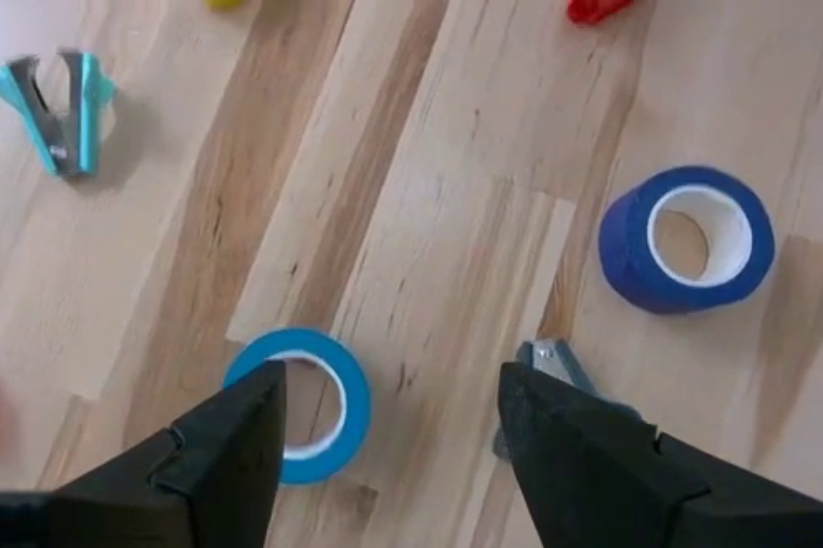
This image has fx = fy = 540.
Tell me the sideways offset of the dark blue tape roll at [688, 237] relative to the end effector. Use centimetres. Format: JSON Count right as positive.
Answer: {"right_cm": 14.7}
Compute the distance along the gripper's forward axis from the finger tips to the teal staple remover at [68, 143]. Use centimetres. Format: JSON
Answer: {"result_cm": 15.9}
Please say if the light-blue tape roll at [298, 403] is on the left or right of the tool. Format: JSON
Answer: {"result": "left"}
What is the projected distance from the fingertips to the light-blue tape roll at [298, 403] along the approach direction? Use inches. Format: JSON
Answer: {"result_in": 4.5}
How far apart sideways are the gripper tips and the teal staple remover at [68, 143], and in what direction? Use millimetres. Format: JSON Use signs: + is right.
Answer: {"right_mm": -139}
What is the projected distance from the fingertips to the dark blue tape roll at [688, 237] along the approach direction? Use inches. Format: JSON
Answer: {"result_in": 5.7}
